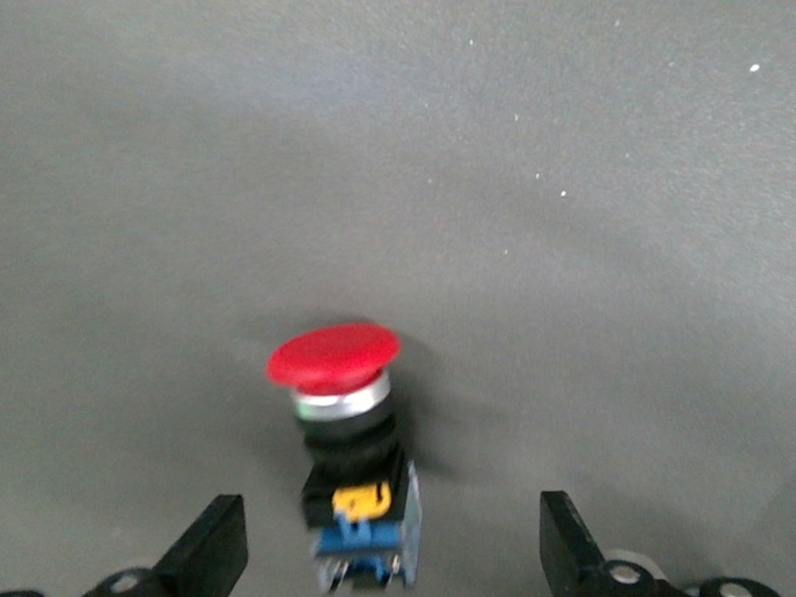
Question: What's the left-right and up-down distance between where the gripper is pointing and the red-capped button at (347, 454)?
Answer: 1.3 cm to the left, 2.8 cm up

